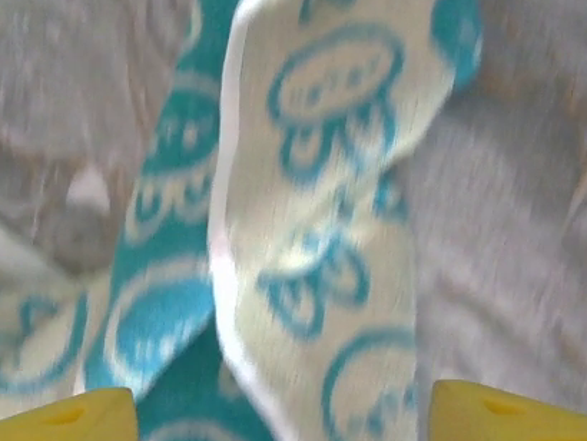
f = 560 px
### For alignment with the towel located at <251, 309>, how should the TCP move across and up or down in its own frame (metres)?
It's 0.010 m left and 0.049 m down.

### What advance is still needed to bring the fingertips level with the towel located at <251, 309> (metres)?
Around 0.095 m forward.

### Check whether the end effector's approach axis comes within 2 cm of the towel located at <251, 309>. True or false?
false

